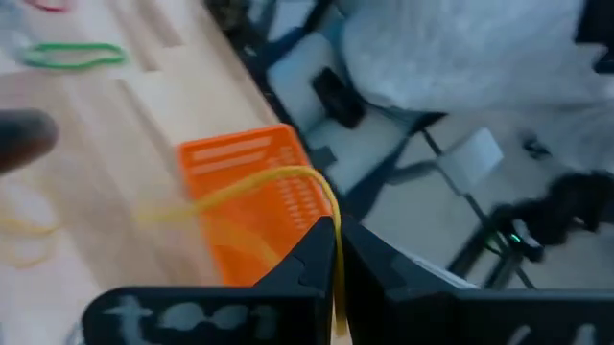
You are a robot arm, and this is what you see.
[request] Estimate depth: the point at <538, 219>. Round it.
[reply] 43 cm
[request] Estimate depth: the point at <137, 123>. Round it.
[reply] 30 cm
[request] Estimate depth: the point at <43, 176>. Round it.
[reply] 25 cm
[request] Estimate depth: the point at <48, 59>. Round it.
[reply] 28 cm
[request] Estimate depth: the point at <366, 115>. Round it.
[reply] 77 cm
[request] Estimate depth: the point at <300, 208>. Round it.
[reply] 32 cm
